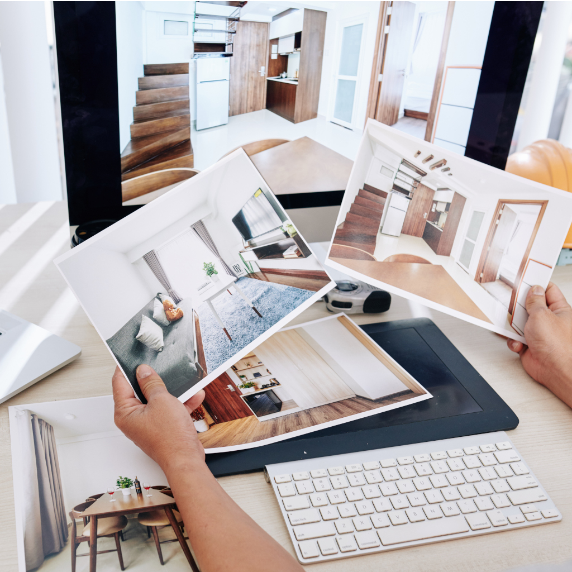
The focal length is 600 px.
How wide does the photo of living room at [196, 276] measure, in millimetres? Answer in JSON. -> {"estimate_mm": 267}
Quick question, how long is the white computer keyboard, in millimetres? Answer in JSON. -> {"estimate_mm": 267}
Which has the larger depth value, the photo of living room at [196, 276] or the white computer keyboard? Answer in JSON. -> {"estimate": "photo of living room"}
